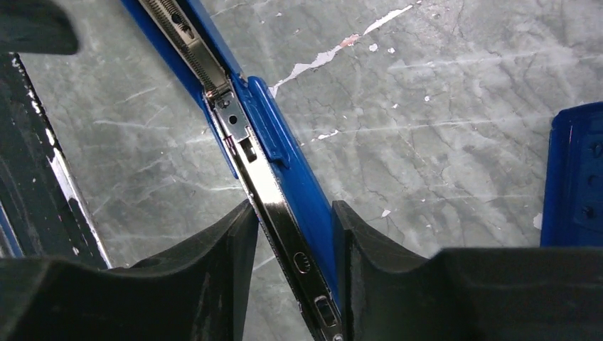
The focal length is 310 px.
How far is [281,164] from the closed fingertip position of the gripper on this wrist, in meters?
0.02

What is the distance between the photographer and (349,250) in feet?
0.34

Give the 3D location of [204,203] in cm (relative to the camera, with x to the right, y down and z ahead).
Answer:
(-5.8, 1.9, 17.4)

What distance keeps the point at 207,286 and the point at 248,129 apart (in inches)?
3.06

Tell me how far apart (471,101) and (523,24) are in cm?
4.0

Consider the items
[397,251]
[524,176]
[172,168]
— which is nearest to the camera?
[397,251]

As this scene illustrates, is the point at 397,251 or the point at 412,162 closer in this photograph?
the point at 397,251

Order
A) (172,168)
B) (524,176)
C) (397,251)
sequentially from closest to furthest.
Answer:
1. (397,251)
2. (524,176)
3. (172,168)

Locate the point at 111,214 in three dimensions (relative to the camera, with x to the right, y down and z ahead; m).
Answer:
(-0.120, 0.028, 0.188)

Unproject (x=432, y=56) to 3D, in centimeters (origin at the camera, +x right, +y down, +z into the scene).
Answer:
(5.9, -5.3, 14.4)

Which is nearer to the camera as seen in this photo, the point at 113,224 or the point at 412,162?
the point at 412,162

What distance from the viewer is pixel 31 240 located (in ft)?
0.66

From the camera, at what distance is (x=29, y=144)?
0.20 m

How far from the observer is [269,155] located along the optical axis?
0.14 metres

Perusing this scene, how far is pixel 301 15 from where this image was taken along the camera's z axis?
157 millimetres

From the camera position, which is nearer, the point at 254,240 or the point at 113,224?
the point at 254,240

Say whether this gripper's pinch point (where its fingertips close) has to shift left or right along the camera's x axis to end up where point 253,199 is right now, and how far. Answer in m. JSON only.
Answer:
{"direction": "left", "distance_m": 0.019}

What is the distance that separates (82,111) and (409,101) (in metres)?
0.19

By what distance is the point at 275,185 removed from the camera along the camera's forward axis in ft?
0.46

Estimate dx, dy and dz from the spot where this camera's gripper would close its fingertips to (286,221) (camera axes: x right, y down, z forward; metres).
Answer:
(-0.004, 0.005, -0.010)

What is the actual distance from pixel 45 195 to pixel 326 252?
188mm

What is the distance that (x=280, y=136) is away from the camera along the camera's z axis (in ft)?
0.48

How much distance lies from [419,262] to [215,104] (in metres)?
0.11

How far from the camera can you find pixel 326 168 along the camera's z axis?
0.518ft

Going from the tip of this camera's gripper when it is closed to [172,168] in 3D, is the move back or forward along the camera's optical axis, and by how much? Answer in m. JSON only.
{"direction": "forward", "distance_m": 0.028}

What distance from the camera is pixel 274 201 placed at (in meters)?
0.14

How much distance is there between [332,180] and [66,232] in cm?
17.4
